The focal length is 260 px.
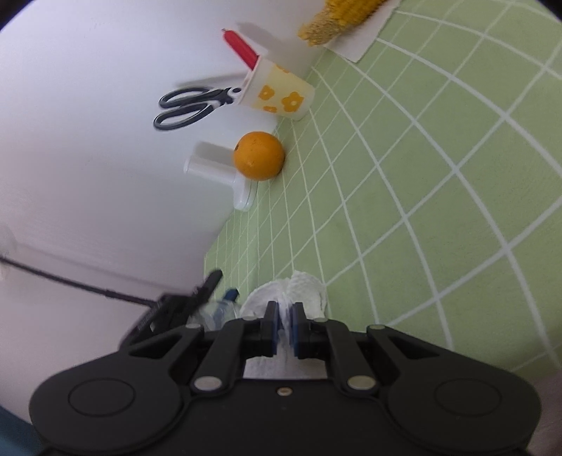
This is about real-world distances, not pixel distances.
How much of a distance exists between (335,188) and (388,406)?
6.80 inches

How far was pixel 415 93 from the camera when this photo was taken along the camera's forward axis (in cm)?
13.1

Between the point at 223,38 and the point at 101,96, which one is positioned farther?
the point at 101,96

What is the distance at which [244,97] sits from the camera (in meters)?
0.262

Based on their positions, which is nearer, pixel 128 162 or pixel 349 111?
pixel 349 111

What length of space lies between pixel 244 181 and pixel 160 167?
6.89 inches

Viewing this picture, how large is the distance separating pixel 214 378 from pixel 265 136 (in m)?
0.289

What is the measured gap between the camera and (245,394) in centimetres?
5.2

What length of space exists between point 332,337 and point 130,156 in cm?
47.0

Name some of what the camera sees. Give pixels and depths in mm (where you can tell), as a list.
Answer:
- clear container [214, 310]
- flowered paper cup [277, 89]: 258 mm
- crumpled white paper towel [301, 284]

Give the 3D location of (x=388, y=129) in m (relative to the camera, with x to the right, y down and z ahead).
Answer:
(0.067, -0.076, 0.152)

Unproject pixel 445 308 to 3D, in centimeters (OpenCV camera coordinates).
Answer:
(6.7, 2.7, 9.5)

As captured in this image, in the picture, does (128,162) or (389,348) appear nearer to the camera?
(389,348)

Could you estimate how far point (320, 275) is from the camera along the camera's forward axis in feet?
0.627

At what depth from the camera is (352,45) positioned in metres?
0.213

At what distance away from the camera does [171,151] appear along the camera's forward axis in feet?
1.313

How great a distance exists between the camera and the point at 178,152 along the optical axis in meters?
0.403

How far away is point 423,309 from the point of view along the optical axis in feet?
0.345
